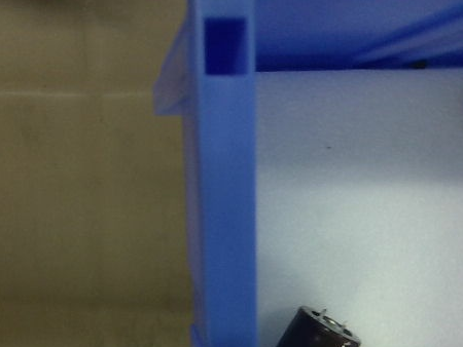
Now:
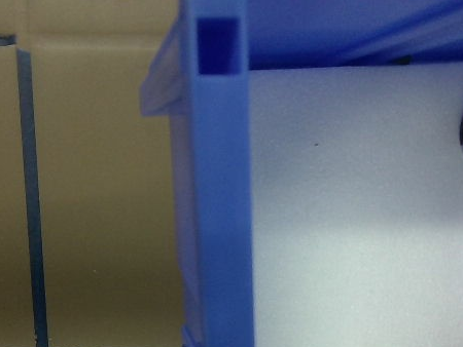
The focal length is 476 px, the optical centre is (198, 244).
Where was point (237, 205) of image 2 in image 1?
moved
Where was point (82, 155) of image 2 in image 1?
out of view
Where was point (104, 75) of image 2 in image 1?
out of view
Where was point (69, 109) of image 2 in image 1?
out of view
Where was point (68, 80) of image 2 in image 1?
out of view
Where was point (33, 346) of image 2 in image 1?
out of view
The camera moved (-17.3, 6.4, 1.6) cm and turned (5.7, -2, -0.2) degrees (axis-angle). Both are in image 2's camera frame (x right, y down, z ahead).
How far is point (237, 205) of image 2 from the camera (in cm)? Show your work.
In image 1: it moved, so can't triangulate
Depth by eye ≈ 10.6 cm
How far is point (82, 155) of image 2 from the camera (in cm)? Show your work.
In image 1: out of view, so can't triangulate
Depth by eye ≈ 35.2 cm
